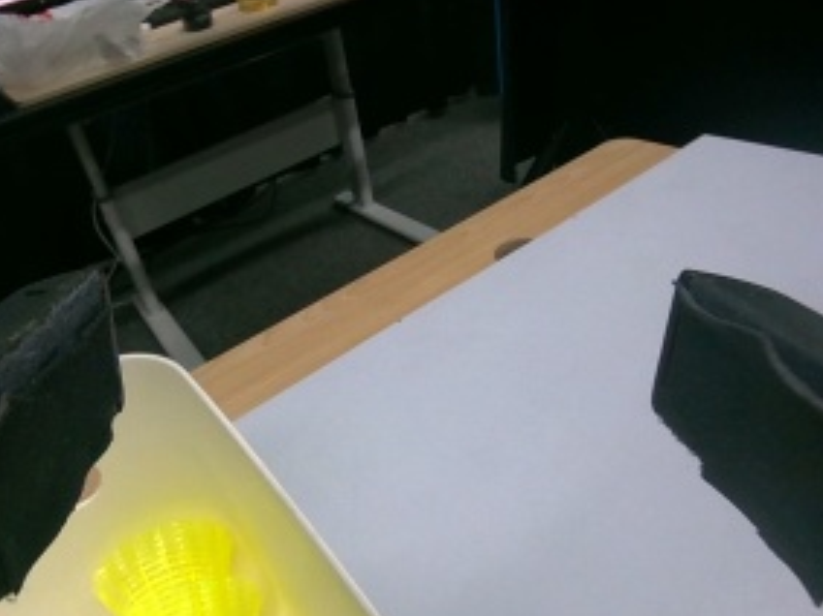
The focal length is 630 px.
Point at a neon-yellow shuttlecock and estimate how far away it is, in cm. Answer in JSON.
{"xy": [175, 594], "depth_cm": 26.4}
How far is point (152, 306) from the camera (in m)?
1.783
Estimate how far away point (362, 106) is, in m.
2.367
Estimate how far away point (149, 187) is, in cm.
168.4
